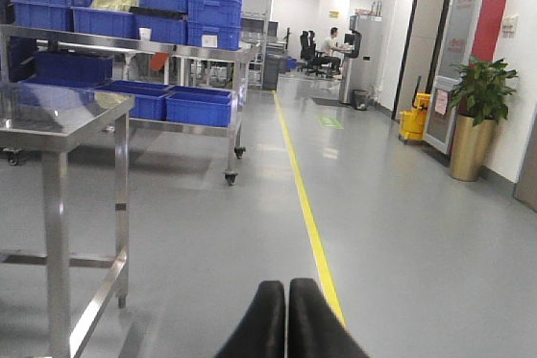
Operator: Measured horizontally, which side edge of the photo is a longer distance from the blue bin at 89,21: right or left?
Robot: Right
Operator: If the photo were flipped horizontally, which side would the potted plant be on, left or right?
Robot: Left
